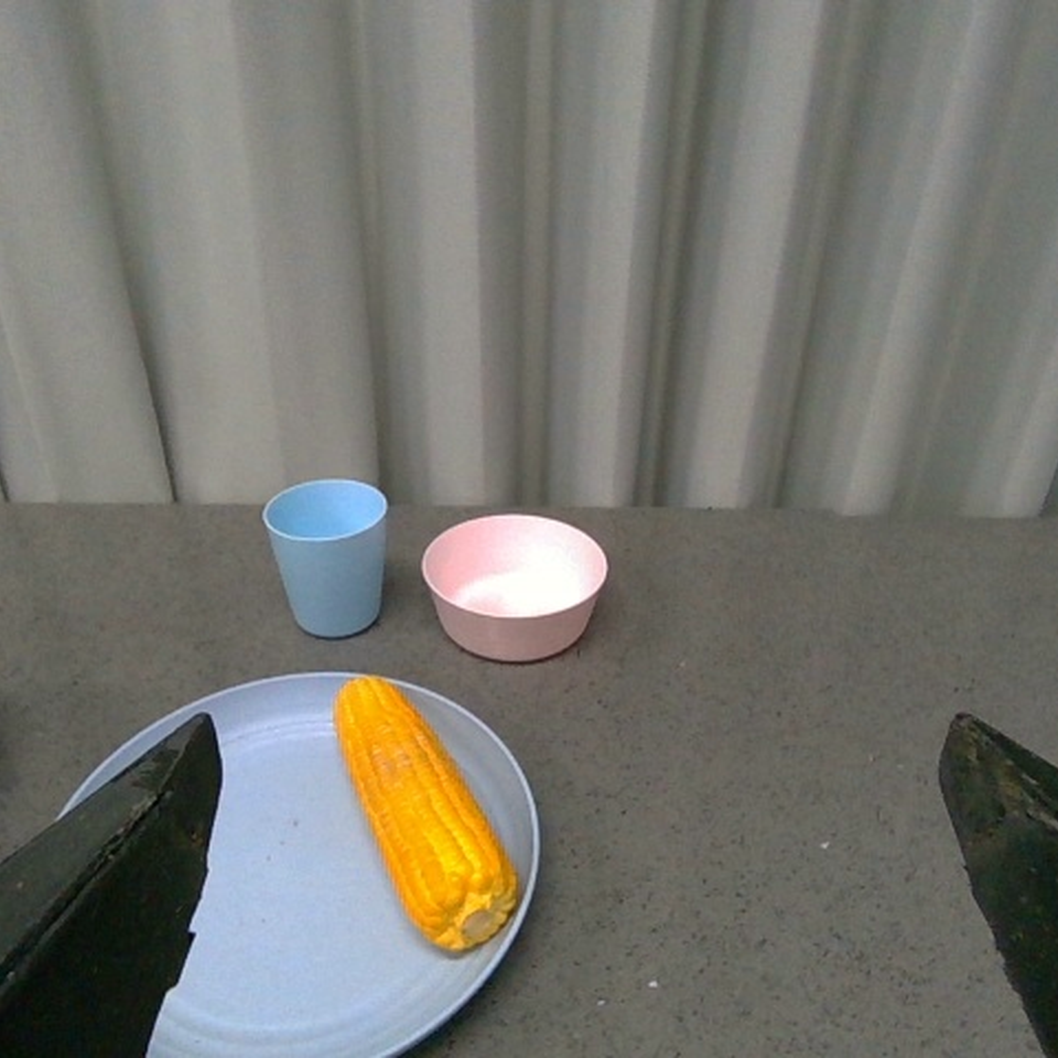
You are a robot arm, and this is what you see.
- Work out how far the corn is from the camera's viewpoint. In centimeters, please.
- 38.4 cm
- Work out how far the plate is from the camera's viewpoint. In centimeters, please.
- 40.6 cm
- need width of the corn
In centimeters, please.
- 4.8 cm
